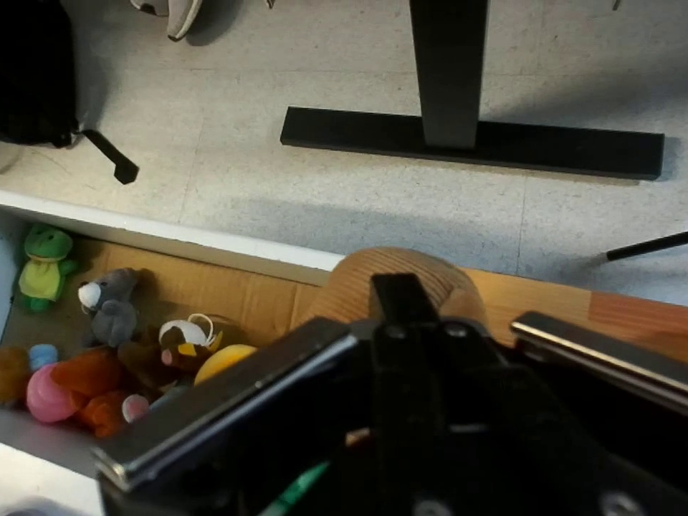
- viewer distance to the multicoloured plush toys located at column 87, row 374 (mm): 386
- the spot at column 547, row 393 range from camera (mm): 98
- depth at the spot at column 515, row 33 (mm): 976
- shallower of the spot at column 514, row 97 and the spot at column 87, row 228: spot at column 87, row 228
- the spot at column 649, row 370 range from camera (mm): 110
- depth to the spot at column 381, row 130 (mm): 946
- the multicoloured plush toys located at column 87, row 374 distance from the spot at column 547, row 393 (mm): 373
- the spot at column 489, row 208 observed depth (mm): 888
